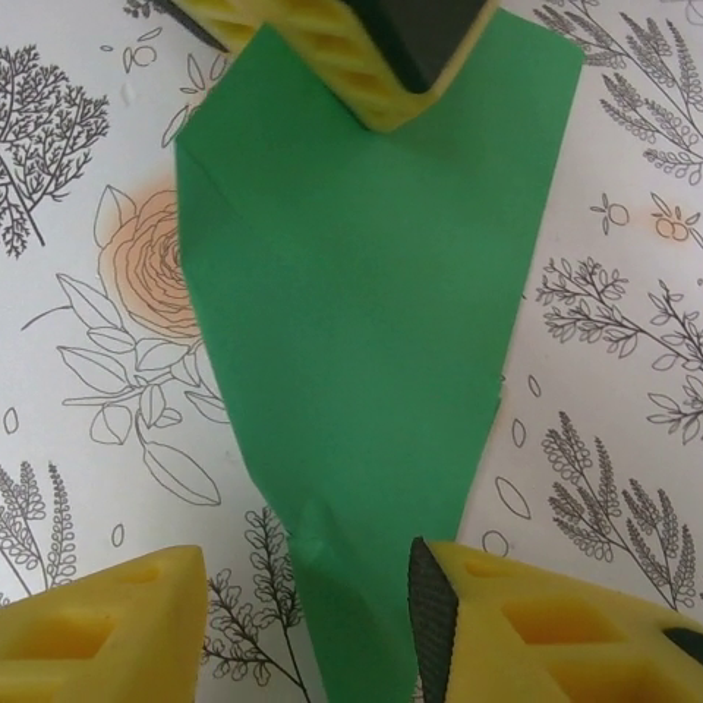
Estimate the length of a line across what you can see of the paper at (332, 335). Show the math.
Real size ≈ 7.4 cm
Opposite edges: (194, 301), (498, 376)
Size in the image = √((498 - 194)² + (376 - 301)²) = 313 px
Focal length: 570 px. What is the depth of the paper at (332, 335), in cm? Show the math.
Distance = focal length · real size / size in the image = 570 · 7.4 / 313 = 13.5 cm
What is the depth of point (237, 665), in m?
0.119
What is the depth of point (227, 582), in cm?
12.2
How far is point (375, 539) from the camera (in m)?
0.126
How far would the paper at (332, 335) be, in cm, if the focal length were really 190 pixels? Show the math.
Distance = focal length · real size / size in the image = 190 · 7.4 / 313 = 4.5 cm
